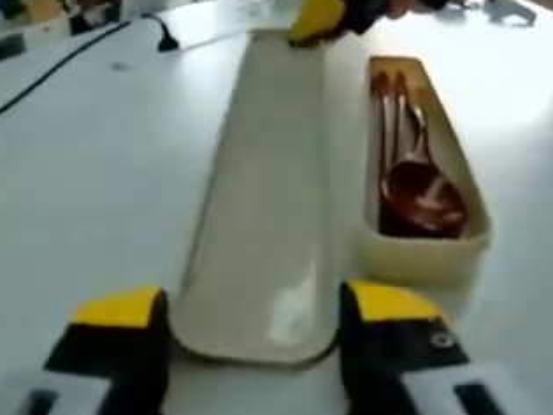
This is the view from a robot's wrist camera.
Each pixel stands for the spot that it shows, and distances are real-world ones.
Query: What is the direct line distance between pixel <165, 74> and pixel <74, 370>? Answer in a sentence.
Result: That's roughly 389 millimeters.
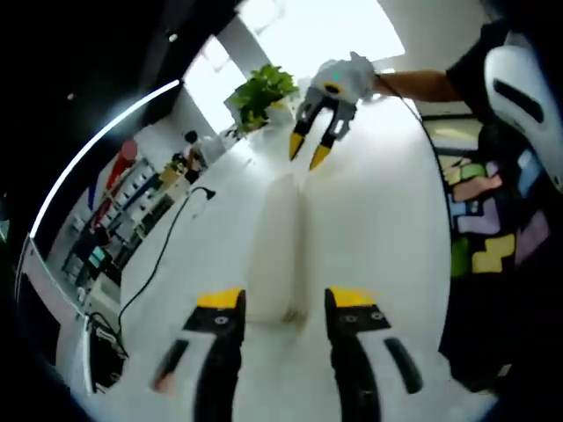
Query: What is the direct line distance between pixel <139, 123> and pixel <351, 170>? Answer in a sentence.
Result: That's roughly 5601 millimeters.
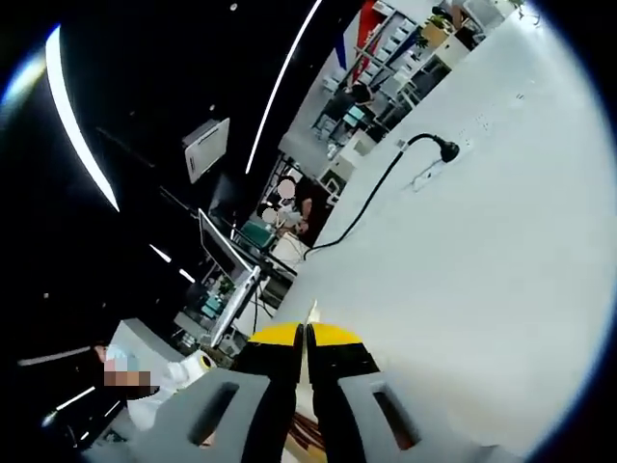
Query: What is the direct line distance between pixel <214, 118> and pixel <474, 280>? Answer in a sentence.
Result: That's roughly 3509 millimeters.
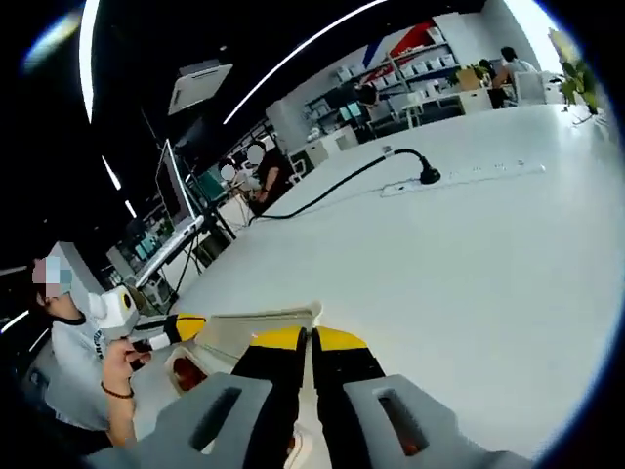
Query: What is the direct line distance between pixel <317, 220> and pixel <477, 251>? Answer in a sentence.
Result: That's roughly 288 millimeters.
